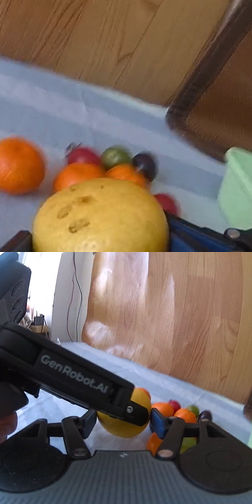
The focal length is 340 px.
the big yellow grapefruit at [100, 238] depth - 122 millimetres
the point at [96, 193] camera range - 138 millimetres
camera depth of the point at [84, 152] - 267 millimetres
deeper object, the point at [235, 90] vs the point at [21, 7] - the point at [235, 90]
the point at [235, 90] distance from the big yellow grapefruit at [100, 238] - 442 millimetres
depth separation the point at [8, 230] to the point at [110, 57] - 267 millimetres
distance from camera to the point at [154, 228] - 131 millimetres
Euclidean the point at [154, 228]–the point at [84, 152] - 145 millimetres
